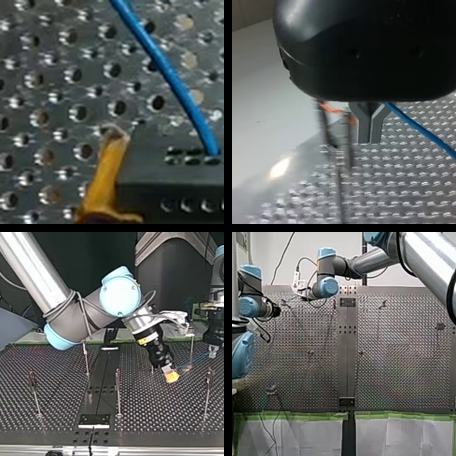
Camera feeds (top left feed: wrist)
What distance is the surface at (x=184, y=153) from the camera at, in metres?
That's 0.117 m.
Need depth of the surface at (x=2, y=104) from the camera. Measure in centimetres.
Estimated at 33.8 cm.
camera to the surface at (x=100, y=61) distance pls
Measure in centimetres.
The surface at (x=100, y=61) sits about 33.5 cm away.
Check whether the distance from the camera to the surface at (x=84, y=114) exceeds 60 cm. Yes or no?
no
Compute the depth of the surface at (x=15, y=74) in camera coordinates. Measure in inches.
Approximately 13.4 in.
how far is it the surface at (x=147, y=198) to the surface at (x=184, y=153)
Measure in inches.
roughly 0.5 in
